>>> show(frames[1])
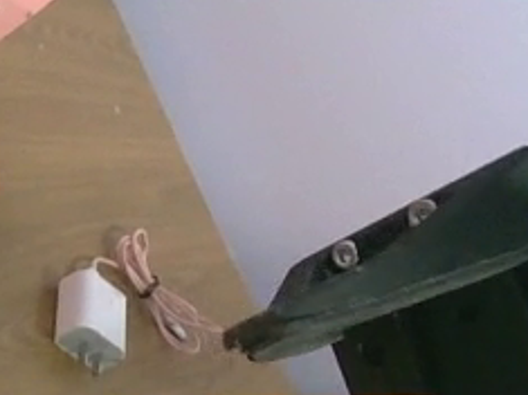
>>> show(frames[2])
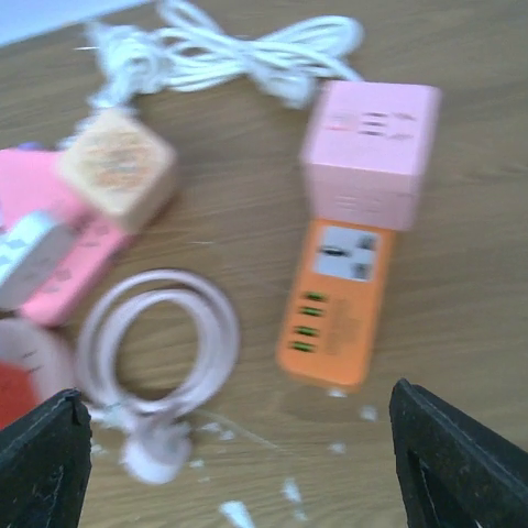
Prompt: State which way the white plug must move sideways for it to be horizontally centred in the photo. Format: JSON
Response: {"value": "right"}

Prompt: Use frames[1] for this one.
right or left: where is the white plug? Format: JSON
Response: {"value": "left"}

